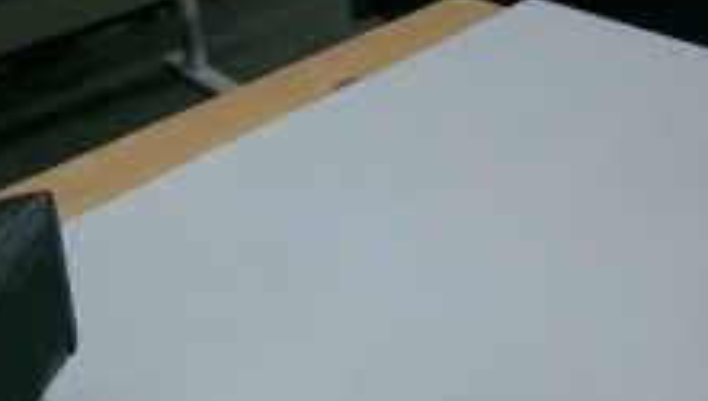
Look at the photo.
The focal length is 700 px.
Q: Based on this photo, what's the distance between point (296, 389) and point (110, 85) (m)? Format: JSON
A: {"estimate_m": 1.96}
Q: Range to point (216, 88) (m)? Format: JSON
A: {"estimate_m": 2.00}
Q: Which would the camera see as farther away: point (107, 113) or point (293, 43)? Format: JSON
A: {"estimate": "point (293, 43)"}
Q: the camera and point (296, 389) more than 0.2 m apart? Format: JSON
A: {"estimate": true}
